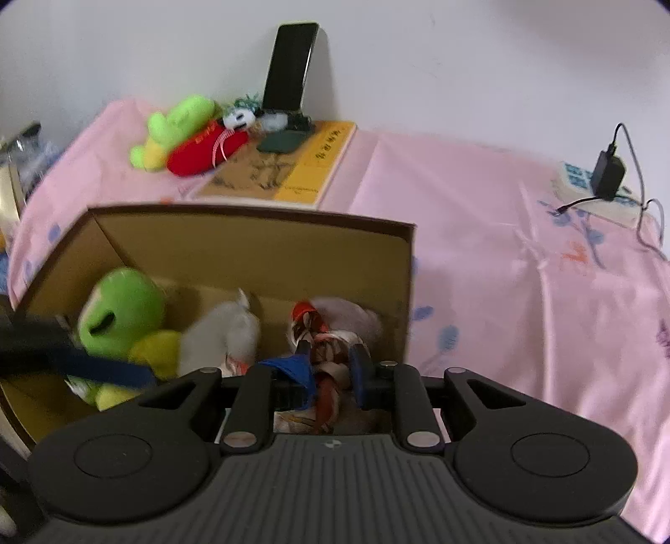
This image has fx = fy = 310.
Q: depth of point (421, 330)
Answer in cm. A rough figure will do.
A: 26
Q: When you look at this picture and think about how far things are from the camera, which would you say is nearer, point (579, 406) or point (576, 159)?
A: point (579, 406)
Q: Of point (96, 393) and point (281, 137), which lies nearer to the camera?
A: point (96, 393)
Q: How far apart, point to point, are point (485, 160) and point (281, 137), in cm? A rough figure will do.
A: 34
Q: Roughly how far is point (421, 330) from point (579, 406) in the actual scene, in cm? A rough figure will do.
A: 17
